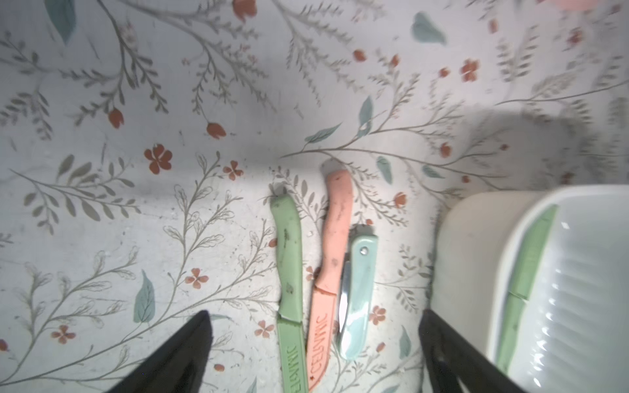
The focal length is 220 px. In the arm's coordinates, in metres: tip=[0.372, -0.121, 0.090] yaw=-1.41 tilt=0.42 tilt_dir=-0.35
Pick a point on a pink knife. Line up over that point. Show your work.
Pink knife: at (332, 265)
Going straight down, the gripper lands at: (296, 264)
Gap right in the picture: about 0.027 m
Gap up in the picture: about -0.004 m
Picture right, in the arm's axes = (cos(yaw), sin(yaw)) = (cos(-1.41), sin(-1.41)) = (0.160, -0.987)
Picture up, in the arm's axes = (-sin(yaw), cos(yaw)) = (0.987, 0.160)
Move = gap right * picture right + gap up * picture up = 0.027 * (0.160, -0.987) + (-0.004) * (0.987, 0.160) = (0.000, -0.027) m
Target = tip + move = (0.372, -0.121) + (0.000, -0.027) = (0.372, -0.148) m
Distance to move = sqrt(0.000^2 + (-0.027)^2) = 0.027 m
Lined up before moving (within 0.02 m)? 0.027 >= 0.02, so no
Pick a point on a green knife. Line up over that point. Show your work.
Green knife: at (289, 272)
Going straight down, the gripper lands at: (296, 264)
Gap right in the picture: about -0.005 m
Gap up in the picture: about -0.005 m
Picture right, in the arm's axes = (cos(yaw), sin(yaw)) = (cos(-1.41), sin(-1.41)) = (0.160, -0.987)
Picture up, in the arm's axes = (-sin(yaw), cos(yaw)) = (0.987, 0.160)
Move = gap right * picture right + gap up * picture up = -0.005 * (0.160, -0.987) + (-0.005) * (0.987, 0.160) = (-0.006, 0.004) m
Target = tip + move = (0.372, -0.121) + (-0.006, 0.004) = (0.366, -0.117) m
Distance to move = sqrt((-0.006)^2 + 0.004^2) = 0.007 m
Lined up before moving (within 0.02 m)? 0.007 < 0.02, so yes
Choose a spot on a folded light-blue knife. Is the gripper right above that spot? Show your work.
Folded light-blue knife: at (357, 296)
Going straight down, the gripper lands at: (296, 264)
Gap right in the picture: about 0.047 m
Gap up in the picture: about -0.029 m
Picture right, in the arm's axes = (cos(yaw), sin(yaw)) = (cos(-1.41), sin(-1.41)) = (0.160, -0.987)
Picture up, in the arm's axes = (-sin(yaw), cos(yaw)) = (0.987, 0.160)
Move = gap right * picture right + gap up * picture up = 0.047 * (0.160, -0.987) + (-0.029) * (0.987, 0.160) = (-0.021, -0.051) m
Target = tip + move = (0.372, -0.121) + (-0.021, -0.051) = (0.351, -0.172) m
Distance to move = sqrt((-0.021)^2 + (-0.051)^2) = 0.055 m
Lined up (within 0.02 m)? 0.055 >= 0.02, so no
